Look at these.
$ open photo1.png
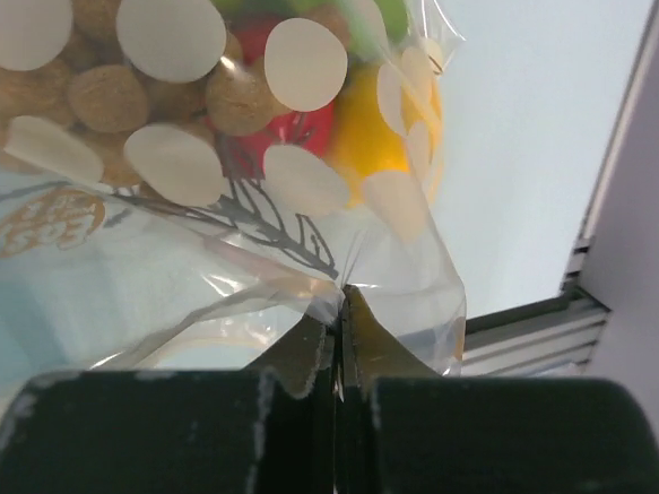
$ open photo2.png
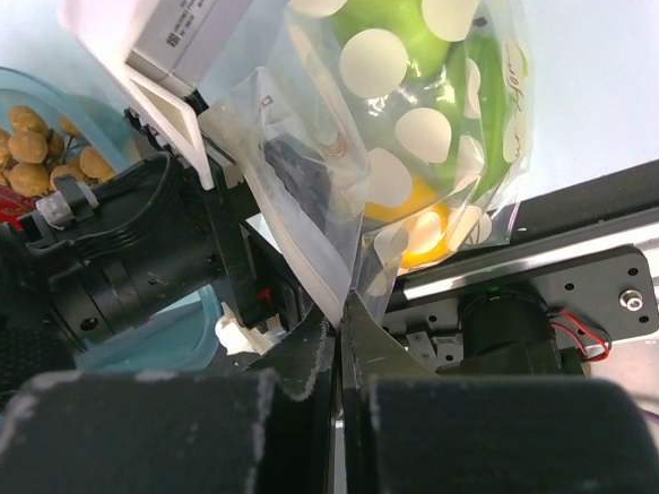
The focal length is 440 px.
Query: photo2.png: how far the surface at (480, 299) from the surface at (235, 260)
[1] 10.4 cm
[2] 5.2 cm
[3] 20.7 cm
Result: 3
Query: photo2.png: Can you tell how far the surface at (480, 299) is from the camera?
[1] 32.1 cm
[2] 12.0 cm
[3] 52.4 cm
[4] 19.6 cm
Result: 1
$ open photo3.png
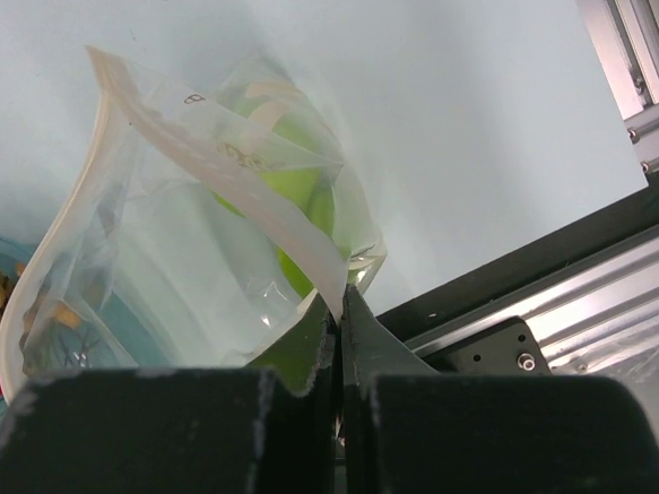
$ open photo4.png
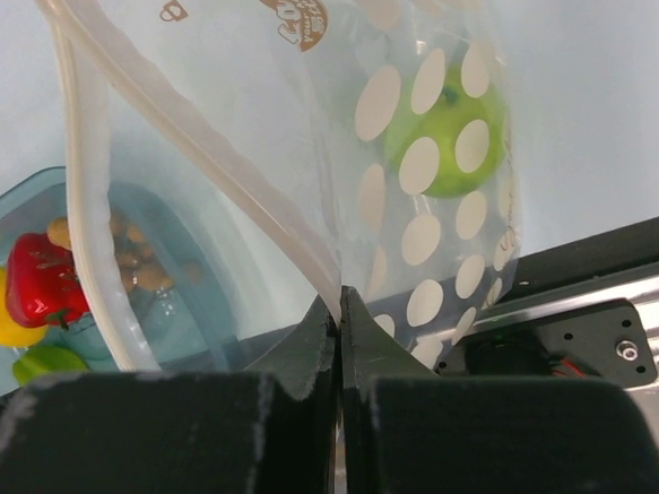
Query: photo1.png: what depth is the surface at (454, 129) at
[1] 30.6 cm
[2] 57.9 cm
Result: 1
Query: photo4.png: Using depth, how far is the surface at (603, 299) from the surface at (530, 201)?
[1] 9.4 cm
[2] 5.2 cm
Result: 1
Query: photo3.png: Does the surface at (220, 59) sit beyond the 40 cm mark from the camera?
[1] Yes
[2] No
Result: 2
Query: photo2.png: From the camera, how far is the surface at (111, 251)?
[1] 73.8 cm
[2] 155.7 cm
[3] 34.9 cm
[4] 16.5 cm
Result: 4
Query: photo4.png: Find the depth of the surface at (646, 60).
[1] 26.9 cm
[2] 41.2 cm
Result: 1
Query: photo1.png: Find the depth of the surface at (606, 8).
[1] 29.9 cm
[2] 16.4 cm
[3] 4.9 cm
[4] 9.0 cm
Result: 1
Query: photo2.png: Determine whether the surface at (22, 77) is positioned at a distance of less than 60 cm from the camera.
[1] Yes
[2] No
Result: 1
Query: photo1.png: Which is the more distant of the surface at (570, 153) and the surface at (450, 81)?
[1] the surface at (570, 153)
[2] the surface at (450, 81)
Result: 1
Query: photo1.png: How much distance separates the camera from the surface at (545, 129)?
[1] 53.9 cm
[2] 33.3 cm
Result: 2
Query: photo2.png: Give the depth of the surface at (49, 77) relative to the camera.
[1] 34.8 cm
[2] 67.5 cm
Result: 1
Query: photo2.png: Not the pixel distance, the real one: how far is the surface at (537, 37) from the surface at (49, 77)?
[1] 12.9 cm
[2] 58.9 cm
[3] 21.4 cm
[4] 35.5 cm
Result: 4
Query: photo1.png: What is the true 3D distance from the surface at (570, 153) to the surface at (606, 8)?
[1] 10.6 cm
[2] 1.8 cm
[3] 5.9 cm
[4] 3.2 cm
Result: 1
